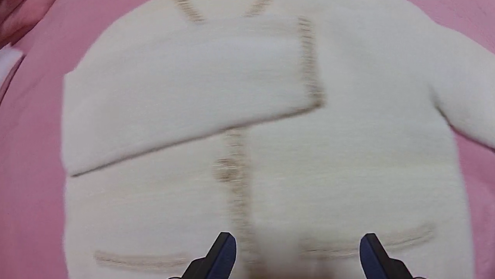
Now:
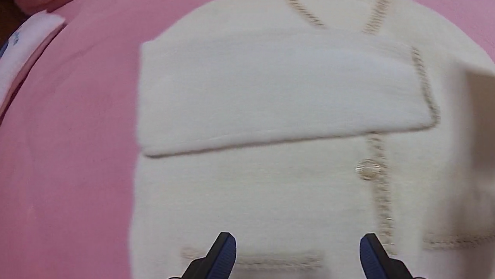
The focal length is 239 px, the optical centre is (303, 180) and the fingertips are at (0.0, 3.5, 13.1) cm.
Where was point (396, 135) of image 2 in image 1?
[261, 126]
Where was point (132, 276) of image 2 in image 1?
out of view
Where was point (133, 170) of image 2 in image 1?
[63, 189]
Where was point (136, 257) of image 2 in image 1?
[71, 264]
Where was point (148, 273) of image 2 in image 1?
[78, 278]
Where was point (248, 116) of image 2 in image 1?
[127, 131]
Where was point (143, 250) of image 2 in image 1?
[72, 257]
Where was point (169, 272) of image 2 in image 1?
[90, 276]
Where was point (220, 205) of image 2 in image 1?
[112, 215]
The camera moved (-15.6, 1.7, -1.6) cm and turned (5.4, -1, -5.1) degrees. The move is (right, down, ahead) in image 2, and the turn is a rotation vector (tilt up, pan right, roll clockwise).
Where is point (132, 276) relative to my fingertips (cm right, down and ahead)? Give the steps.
Match in image 1: out of view, so can't triangulate
Estimated depth ≈ 21.7 cm
Right of the camera ≈ -20.7 cm
Down from the camera ≈ 11.6 cm
From the fingertips = (right, down, depth) - fingertips = (-20.7, 11.6, 21.7) - (0.0, 3.5, 13.1) = (-20.7, 8.1, 8.6) cm
Between the fingers? no
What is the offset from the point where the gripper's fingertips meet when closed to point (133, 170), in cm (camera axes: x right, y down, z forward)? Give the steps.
Match in image 1: (63, 189)
Lens distortion: too large to triangulate
Estimated depth ≈ 24.6 cm
Right of the camera ≈ -21.5 cm
Down from the camera ≈ -1.1 cm
From the fingertips = (right, down, depth) - fingertips = (-21.5, -1.1, 24.6) - (0.0, 3.5, 13.1) = (-21.5, -4.6, 11.5) cm
Between the fingers? no
